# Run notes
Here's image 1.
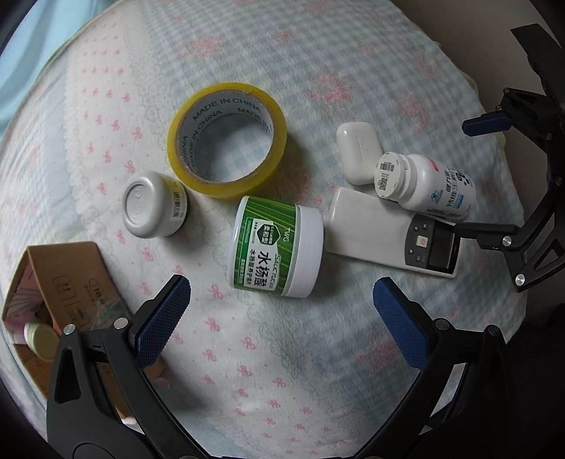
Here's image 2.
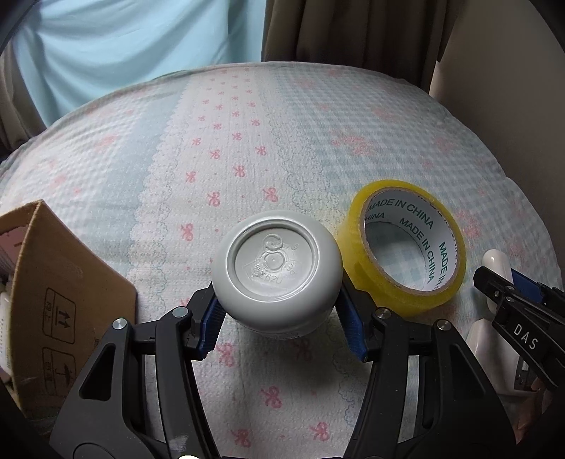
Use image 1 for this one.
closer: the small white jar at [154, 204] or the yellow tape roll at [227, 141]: the small white jar
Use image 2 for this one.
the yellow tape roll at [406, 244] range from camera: 15.2 cm
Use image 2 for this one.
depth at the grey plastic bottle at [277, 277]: 7.7 cm
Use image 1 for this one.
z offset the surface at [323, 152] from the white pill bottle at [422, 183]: 4.8 cm
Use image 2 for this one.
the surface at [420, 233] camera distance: 14.8 cm
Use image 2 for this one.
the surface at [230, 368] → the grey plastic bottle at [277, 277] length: 7.8 cm
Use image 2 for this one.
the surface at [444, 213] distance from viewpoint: 12.7 cm
